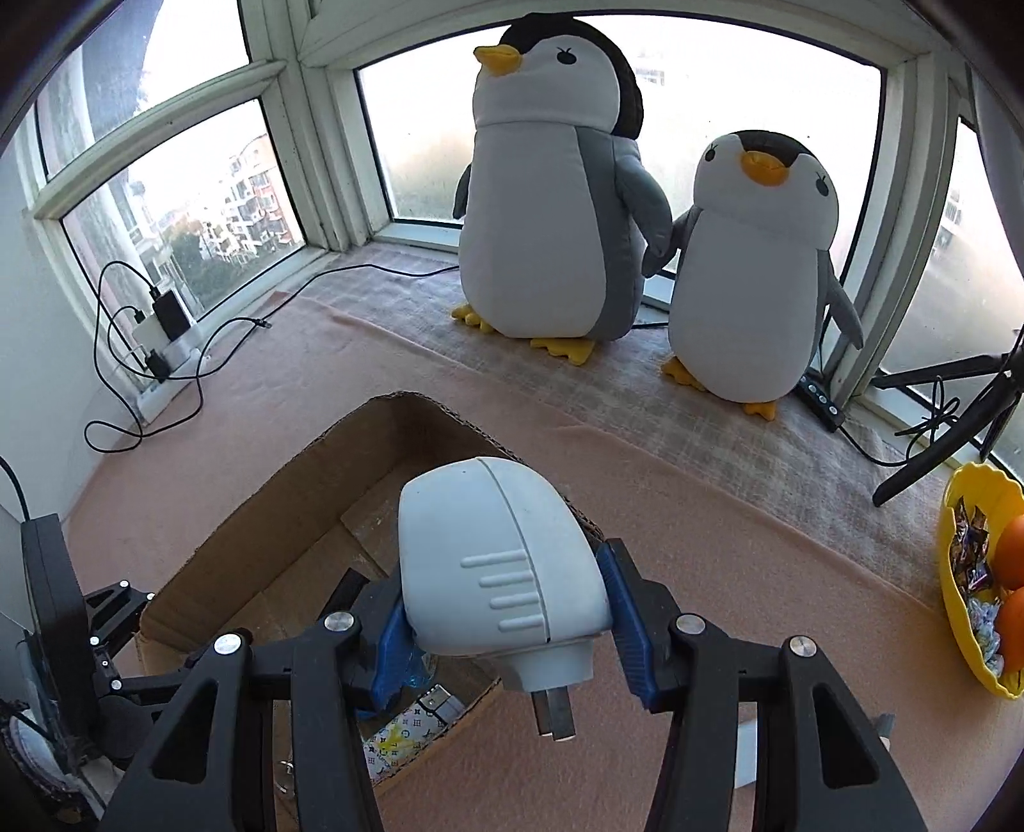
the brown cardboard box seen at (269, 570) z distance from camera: 8.8 inches
